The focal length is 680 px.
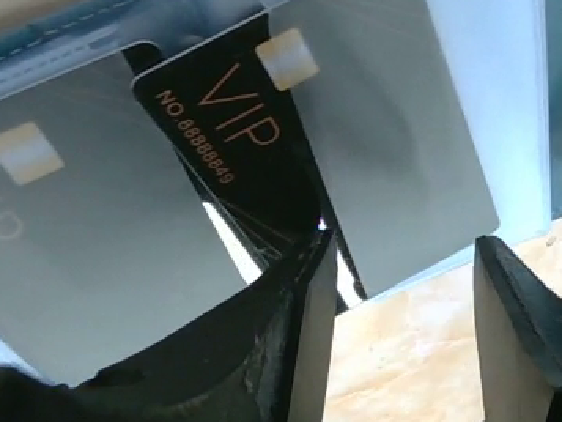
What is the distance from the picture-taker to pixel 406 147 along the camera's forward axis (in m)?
0.144

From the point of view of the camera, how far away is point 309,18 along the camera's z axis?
0.121m

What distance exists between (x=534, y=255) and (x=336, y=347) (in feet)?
0.219

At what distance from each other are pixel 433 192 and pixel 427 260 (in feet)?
0.073

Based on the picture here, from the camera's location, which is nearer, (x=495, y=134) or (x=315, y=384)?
(x=315, y=384)

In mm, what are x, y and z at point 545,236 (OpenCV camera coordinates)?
(80, 8, 198)

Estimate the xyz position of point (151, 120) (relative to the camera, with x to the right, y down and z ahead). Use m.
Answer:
(-0.023, -0.016, 0.127)

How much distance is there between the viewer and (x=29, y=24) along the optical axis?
4.75 inches

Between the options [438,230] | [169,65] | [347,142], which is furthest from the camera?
[438,230]

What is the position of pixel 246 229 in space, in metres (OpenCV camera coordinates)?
(-0.007, 0.004, 0.147)

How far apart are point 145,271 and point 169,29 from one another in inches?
2.08

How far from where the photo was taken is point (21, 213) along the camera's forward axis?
0.437 ft

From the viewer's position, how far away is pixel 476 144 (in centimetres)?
15.1

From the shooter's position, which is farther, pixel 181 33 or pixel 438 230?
pixel 438 230

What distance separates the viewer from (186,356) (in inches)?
3.36

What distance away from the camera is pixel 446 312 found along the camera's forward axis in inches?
8.27

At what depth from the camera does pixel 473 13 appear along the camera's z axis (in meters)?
0.130

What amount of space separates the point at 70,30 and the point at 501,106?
3.49 inches

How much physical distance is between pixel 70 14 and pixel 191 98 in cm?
2.4

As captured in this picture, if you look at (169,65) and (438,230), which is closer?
(169,65)

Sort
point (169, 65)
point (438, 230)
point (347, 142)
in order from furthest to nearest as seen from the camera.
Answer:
point (438, 230) > point (347, 142) > point (169, 65)

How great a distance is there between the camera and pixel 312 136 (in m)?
0.136
